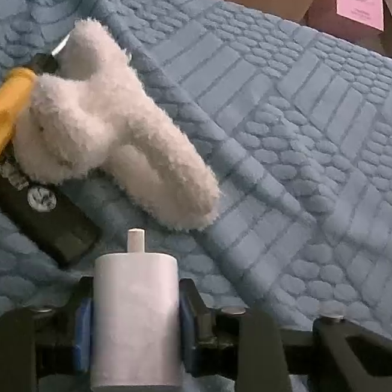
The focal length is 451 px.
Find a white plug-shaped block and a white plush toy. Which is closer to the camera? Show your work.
White plug-shaped block: pixel (136, 324), depth ≈ 11.9 cm
White plush toy: pixel (115, 138), depth ≈ 17.6 cm
Compare the depths: 11.9 < 17.6
Closer: white plug-shaped block
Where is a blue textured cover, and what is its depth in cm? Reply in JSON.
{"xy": [319, 108], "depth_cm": 26.1}
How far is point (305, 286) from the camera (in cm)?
19.3
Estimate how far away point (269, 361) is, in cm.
7.8
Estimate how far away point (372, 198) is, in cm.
23.2
